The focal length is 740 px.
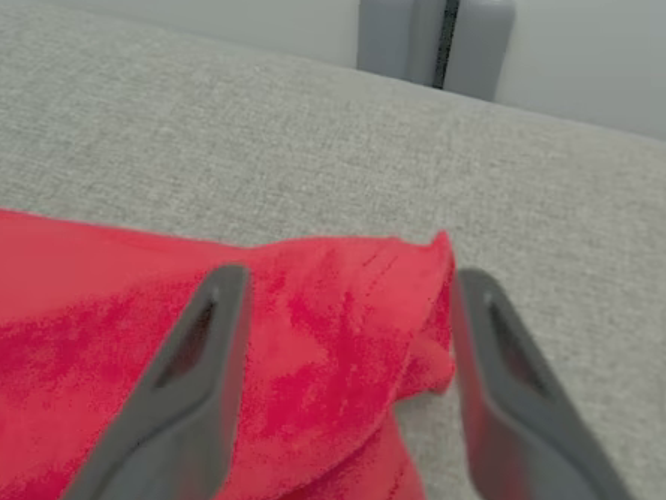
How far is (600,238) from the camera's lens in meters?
0.205

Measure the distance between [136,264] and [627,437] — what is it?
0.120 m

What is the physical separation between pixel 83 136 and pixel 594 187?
15.7 cm

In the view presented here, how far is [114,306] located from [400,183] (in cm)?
9.3

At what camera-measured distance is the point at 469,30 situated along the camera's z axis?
50.1 centimetres

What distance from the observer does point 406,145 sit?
231mm

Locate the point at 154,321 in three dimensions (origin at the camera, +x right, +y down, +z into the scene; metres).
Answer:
(-0.039, 0.015, 0.162)

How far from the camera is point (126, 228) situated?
0.643ft

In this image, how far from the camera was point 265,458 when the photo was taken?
0.141 metres

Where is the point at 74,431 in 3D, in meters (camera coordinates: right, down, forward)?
(-0.051, 0.036, 0.145)

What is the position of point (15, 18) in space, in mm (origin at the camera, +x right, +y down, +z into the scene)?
(-120, -88, 279)

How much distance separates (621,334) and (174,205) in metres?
0.123

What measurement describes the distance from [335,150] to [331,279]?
6.9 centimetres

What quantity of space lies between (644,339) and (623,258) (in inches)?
1.10

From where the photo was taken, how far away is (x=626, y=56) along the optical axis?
0.487m

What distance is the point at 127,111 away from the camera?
0.235m

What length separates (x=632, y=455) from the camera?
0.159 meters

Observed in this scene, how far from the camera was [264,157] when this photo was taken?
0.725 ft
